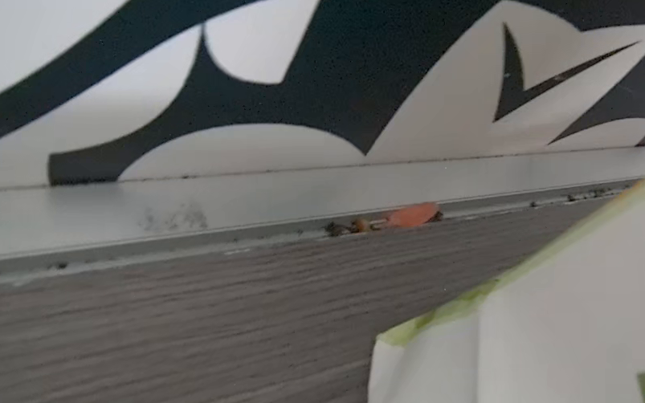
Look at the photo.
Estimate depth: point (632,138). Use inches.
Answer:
~13.0 inches.
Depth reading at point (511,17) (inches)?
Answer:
~7.4 inches.
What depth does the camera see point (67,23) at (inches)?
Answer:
~5.3 inches.
